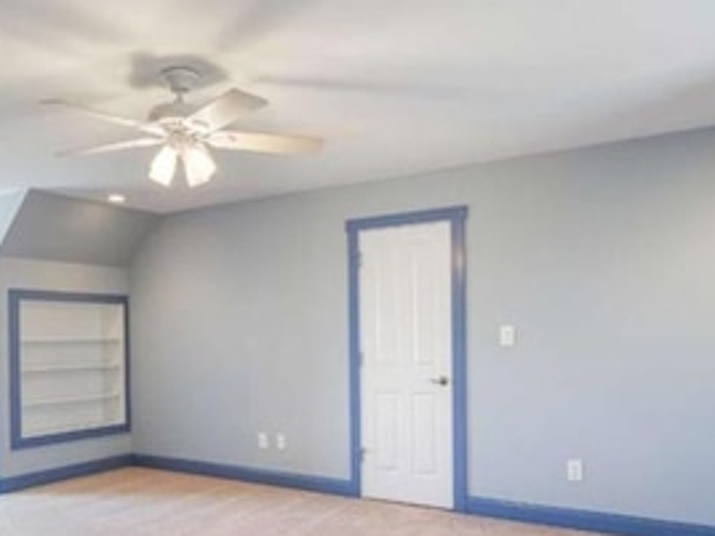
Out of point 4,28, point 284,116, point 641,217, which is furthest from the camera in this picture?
point 641,217

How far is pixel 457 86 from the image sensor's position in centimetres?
366

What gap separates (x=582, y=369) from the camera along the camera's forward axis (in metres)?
4.83

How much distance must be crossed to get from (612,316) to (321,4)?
3.00 m

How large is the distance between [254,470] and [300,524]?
137cm

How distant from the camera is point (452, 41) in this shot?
3.11 metres

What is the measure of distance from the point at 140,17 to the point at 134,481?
451 centimetres

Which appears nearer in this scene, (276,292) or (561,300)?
(561,300)

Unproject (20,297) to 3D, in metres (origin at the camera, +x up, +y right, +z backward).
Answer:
(-0.26, -2.92, -5.78)

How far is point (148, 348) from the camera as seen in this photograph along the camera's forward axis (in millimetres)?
6697

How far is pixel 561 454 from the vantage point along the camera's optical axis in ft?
15.9

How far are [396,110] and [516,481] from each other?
2.64 m

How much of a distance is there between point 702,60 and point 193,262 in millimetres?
4316

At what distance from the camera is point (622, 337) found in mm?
4745

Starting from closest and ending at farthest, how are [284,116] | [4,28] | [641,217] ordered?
[4,28], [284,116], [641,217]

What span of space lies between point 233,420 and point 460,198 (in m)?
2.70

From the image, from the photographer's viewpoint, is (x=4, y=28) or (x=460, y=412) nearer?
(x=4, y=28)

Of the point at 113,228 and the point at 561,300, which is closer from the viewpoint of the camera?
the point at 561,300

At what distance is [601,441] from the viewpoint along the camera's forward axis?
15.5 ft

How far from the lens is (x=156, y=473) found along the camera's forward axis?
6.34 metres

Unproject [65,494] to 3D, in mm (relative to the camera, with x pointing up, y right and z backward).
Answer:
(-1866, -2414, -5408)

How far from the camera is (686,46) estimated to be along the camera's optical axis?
132 inches

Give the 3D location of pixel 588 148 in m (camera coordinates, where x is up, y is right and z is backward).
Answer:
(0.73, 1.42, -4.94)
